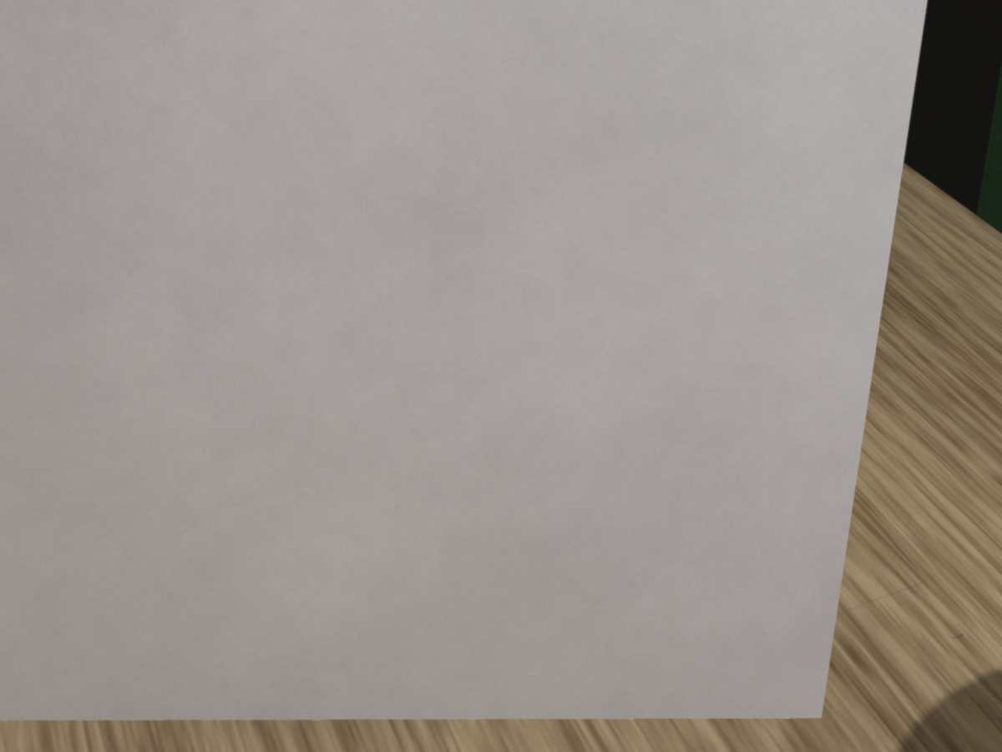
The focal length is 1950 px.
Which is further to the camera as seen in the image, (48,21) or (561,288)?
(561,288)

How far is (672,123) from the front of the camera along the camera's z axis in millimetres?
403

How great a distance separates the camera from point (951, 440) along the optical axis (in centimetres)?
60.7

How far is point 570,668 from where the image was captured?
46.3cm

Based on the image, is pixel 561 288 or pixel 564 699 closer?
pixel 561 288

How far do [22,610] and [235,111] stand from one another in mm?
130

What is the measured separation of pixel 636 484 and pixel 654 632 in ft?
0.134

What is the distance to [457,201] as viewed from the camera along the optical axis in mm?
408

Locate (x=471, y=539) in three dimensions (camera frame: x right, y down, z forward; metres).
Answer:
(-0.007, 0.037, 0.445)

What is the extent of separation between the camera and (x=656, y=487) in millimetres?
442

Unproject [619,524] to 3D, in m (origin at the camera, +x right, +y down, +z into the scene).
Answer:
(0.027, 0.034, 0.446)

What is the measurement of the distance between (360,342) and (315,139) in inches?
1.84

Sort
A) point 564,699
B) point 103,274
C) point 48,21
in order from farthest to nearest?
point 564,699
point 103,274
point 48,21

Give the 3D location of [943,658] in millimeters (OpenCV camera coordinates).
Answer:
(113, 72, 500)

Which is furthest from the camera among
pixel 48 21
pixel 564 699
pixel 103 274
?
pixel 564 699

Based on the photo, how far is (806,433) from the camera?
0.438 metres

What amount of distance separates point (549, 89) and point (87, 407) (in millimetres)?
121

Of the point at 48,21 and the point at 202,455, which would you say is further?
the point at 202,455

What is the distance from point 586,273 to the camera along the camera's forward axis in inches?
16.42

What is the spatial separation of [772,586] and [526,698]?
6.4 centimetres

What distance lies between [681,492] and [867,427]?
0.185 m

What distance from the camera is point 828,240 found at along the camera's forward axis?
418 millimetres

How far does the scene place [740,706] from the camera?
1.546 feet
